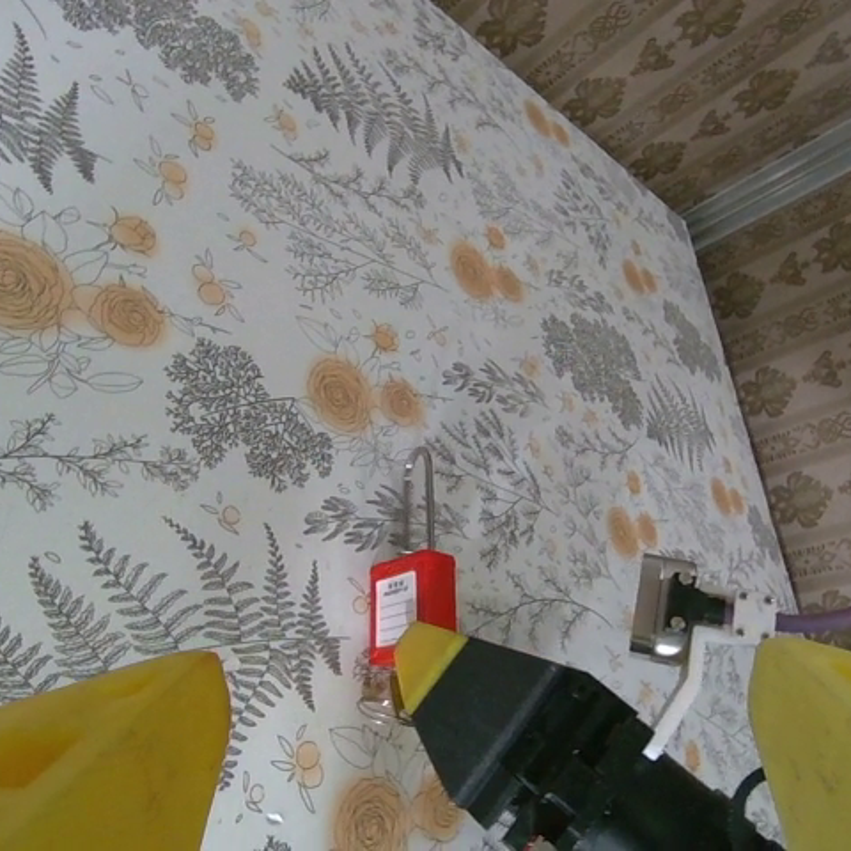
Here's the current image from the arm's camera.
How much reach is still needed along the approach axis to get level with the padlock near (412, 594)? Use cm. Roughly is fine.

~17 cm

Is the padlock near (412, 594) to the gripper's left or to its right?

Left

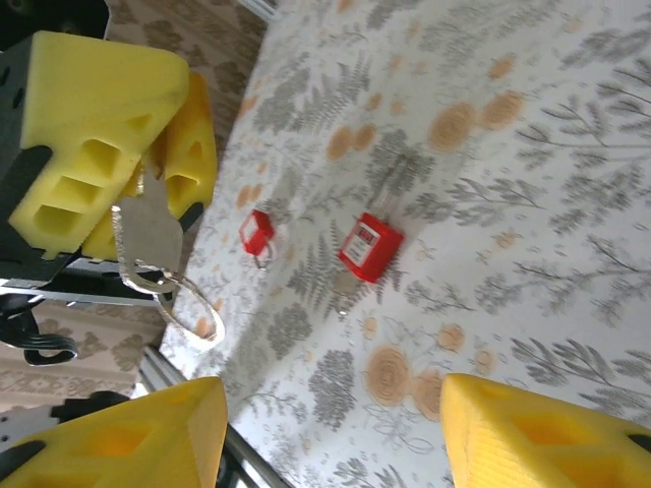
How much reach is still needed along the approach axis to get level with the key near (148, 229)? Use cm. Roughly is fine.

~2 cm

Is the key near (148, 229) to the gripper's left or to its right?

Left

